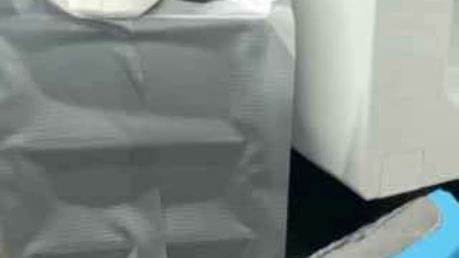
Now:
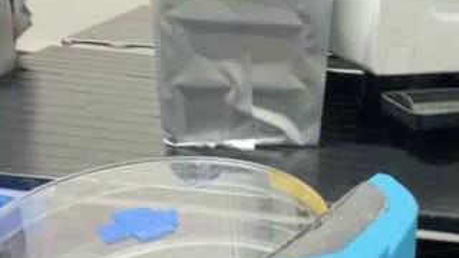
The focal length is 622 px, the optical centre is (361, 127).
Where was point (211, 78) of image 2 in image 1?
[93, 237]
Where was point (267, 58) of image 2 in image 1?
[188, 197]
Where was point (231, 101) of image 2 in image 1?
out of view
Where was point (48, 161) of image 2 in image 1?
out of view
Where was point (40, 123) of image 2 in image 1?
out of view
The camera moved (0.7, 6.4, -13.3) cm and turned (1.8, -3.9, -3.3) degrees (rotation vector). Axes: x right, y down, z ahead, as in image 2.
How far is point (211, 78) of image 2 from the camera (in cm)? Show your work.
Match in image 1: (93, 237)
Lens distortion: small
Corrected for the turn = (93, 237) rotated by (-1.8, 3.9, 3.3) degrees = (134, 240)
Disparity in y = 240 − 78 = 162 px
Pixels from centre = 240 − 127 = 113 px
Depth = (focal length × move down − pixels from centre × move ahead) ÷ disparity = (622 × 6.4 − 113 × (-13.3)) ÷ 162 = (3980.8 − (-1502.9)) ÷ 162 = 5483.7 ÷ 162 = 33.9 cm
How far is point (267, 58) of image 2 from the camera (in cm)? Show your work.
Match in image 1: (188, 197)
Lens distortion: small
Corrected for the turn = (188, 197) rotated by (-1.8, 3.9, 3.3) degrees = (228, 207)
Disparity in y = 207 − 58 = 149 px
Pixels from centre = 207 − 127 = 80 px
Depth = (focal length × move down − pixels from centre × move ahead) ÷ disparity = (622 × 6.4 − 80 × (-13.3)) ÷ 149 = (3980.8 − (-1064)) ÷ 149 = 5044.8 ÷ 149 = 33.9 cm
